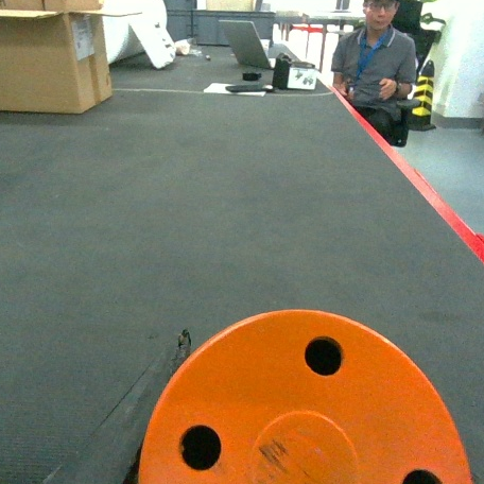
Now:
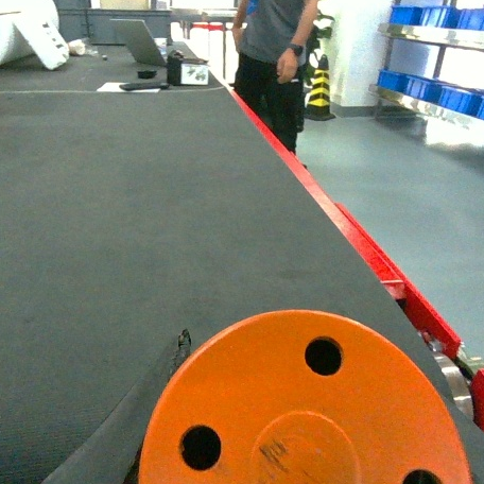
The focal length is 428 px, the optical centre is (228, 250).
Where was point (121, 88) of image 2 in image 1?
[227, 90]
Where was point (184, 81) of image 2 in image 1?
[290, 85]
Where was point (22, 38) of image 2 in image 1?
[135, 38]
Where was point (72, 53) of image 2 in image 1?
[178, 53]
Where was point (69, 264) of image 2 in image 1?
[191, 277]
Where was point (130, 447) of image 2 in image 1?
on the gripper
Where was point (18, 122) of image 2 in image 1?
[131, 120]
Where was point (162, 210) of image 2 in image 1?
[282, 225]
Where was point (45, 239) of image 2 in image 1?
[164, 245]
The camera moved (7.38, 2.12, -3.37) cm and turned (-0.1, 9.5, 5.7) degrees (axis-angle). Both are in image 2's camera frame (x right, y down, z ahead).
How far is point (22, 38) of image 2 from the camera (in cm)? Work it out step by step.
Same point in image 1: (135, 38)
Lens distortion: small
With the camera's turn undone = (135, 38) rotated by (0.1, -9.5, -5.7) degrees = (35, 40)
Disparity in x = 35 − 22 = 13 px
Pixels from centre = 35 − 228 = -193 px
Depth = (focal length × move right − pixels from centre × move ahead) ÷ disparity = (428 × 7.38 − (-193) × (-3.37)) ÷ 13 = (3158.64 − 650.41) ÷ 13 = 2508.23 ÷ 13 = 192.9 cm
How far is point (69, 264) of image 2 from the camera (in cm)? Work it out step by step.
Same point in image 1: (191, 277)
Lens distortion: small
With the camera's turn undone = (191, 277) rotated by (0.1, -9.5, -5.7) degrees = (121, 284)
Disparity in x = 121 − 69 = 52 px
Pixels from centre = 121 − 228 = -107 px
Depth = (focal length × move right − pixels from centre × move ahead) ÷ disparity = (428 × 7.38 − (-107) × (-3.37)) ÷ 52 = (3158.64 − 360.59) ÷ 52 = 2798.05 ÷ 52 = 53.8 cm
